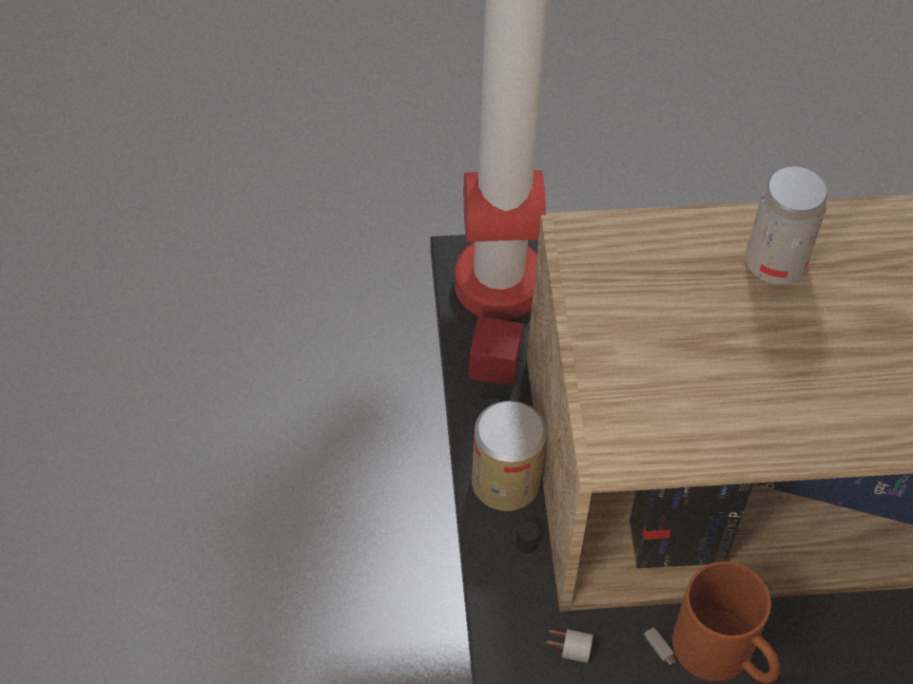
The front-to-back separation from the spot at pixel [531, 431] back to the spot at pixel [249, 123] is 1.21 m.
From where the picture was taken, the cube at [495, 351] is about 1.78 m away.
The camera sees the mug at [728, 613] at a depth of 1.66 m.
